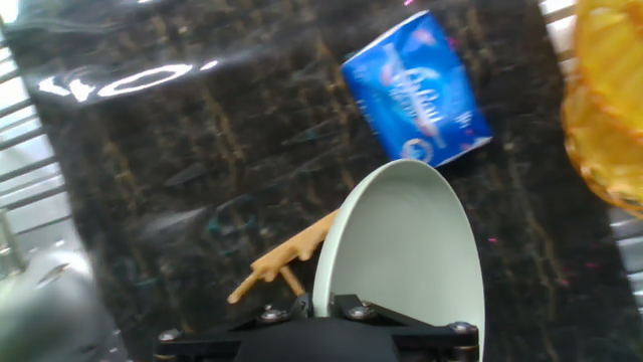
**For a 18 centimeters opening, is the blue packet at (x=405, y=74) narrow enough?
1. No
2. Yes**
2

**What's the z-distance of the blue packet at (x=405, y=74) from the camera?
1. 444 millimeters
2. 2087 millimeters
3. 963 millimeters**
1

